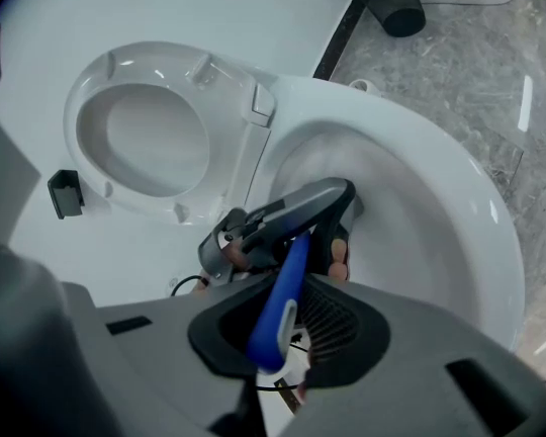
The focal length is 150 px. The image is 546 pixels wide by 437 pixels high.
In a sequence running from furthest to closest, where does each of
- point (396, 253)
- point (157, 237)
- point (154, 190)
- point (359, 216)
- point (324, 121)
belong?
point (157, 237), point (359, 216), point (154, 190), point (396, 253), point (324, 121)

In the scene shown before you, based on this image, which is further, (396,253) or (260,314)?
(396,253)

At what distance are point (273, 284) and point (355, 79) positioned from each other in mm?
790

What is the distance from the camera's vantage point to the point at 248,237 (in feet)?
0.452

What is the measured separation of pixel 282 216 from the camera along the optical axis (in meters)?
0.122

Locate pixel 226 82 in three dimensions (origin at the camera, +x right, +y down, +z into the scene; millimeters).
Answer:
(-81, -214, 187)

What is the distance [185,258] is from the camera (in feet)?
2.281

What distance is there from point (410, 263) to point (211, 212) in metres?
0.426

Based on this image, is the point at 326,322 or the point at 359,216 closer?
the point at 326,322

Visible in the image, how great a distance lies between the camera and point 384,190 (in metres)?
0.224

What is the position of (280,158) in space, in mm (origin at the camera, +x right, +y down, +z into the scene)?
(13, -113, 273)

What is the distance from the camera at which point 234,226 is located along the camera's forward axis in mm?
167

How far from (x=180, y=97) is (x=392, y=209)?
1.374 ft

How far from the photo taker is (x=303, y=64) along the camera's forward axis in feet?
1.508

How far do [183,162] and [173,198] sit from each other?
0.080 metres

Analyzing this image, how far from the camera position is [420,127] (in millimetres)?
72

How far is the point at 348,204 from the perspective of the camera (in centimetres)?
11.4

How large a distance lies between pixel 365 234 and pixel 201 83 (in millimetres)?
447

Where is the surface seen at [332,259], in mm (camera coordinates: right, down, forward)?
(48, 34, 118)

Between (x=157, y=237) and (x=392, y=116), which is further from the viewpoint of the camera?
(x=157, y=237)

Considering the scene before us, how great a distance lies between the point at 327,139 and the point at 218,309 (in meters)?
0.262

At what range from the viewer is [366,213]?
320 millimetres

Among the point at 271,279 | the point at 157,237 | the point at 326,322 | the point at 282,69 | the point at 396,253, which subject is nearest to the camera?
the point at 326,322
